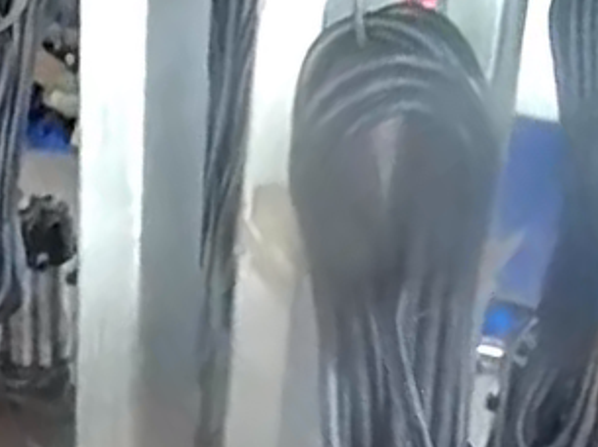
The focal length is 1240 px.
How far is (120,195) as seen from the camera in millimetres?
589

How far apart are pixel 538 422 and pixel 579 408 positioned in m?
0.030

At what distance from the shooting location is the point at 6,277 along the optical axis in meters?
1.038

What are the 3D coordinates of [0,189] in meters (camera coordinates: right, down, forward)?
(-0.245, -0.028, 1.019)

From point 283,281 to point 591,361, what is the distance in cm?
34.5

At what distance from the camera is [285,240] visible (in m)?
0.571

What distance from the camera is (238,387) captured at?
1.940 feet

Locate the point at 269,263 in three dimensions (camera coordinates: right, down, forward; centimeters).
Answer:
(-1.4, 1.8, 57.5)

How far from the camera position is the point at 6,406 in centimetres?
151.5

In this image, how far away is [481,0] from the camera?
2.412 feet

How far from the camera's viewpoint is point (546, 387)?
2.804ft

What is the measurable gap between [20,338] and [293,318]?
98.9cm

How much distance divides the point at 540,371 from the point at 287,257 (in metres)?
0.345

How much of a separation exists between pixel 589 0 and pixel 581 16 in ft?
0.039

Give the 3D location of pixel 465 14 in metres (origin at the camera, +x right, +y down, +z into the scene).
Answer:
(0.100, -0.125, 0.740)

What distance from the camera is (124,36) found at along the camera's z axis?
56.5 centimetres

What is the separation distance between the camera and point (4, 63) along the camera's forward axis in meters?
0.974
